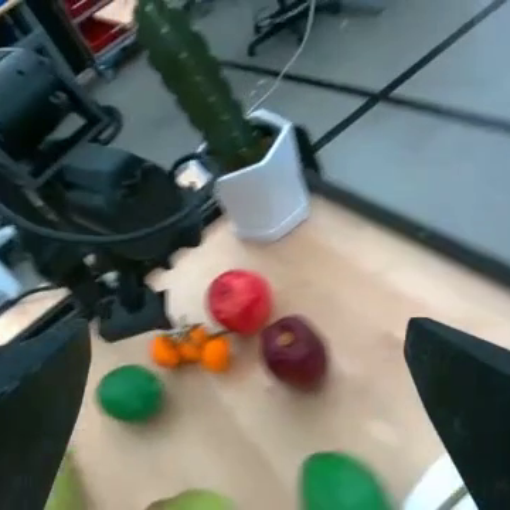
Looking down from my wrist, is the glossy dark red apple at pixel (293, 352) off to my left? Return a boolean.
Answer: False
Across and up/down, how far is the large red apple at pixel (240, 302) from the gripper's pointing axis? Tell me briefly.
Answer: Shift 32 mm right and 179 mm down.
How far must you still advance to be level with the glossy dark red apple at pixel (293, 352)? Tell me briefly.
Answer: About 289 mm, forward only.
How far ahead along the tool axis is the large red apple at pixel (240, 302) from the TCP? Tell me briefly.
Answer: The large red apple at pixel (240, 302) is 383 mm ahead.
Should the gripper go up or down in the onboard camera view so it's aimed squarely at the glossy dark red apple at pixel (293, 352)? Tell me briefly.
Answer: Direction: down.
